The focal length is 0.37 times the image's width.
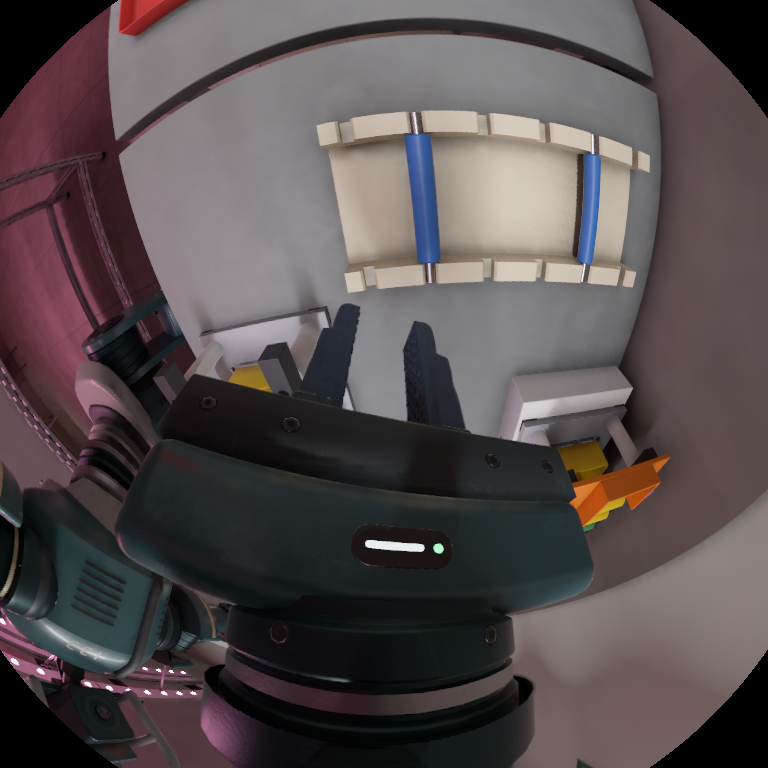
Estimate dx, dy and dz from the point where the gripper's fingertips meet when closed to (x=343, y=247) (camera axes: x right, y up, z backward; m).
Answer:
(-0.037, 0.096, -0.088)

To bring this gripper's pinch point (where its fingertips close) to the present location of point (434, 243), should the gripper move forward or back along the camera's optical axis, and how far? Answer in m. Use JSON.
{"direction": "forward", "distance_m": 0.052}

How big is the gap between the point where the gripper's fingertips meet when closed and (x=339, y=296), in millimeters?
142

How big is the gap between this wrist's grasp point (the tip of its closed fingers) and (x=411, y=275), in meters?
0.098

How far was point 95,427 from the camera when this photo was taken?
0.288 m

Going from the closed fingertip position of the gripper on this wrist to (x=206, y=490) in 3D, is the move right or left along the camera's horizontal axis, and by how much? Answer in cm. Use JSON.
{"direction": "left", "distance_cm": 3.1}

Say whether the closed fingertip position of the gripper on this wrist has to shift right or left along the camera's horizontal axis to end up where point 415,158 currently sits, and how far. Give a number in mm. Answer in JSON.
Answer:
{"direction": "right", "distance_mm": 23}

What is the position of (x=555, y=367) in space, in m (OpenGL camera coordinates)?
(0.225, 0.022, -0.322)

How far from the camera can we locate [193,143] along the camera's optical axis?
152 millimetres

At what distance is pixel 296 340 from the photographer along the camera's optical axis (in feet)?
0.831

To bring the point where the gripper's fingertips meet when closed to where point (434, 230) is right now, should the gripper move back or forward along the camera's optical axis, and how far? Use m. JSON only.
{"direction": "forward", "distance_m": 0.046}

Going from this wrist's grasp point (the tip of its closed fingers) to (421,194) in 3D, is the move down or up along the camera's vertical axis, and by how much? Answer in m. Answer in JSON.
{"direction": "up", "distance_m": 0.111}

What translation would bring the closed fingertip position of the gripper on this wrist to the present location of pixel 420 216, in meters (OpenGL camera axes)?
(0.029, 0.098, -0.039)

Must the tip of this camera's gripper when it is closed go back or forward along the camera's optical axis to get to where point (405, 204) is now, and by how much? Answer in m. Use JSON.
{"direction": "forward", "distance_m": 0.057}

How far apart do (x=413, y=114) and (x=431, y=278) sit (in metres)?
0.140

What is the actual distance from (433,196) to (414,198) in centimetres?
1.5

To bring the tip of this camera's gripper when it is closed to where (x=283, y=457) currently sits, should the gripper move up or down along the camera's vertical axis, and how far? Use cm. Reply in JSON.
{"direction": "down", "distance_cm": 4.5}

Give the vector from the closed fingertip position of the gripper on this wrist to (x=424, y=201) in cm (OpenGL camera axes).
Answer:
(3.1, 10.7, -2.9)

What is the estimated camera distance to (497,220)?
8.28 inches

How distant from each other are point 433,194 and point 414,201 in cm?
1.6
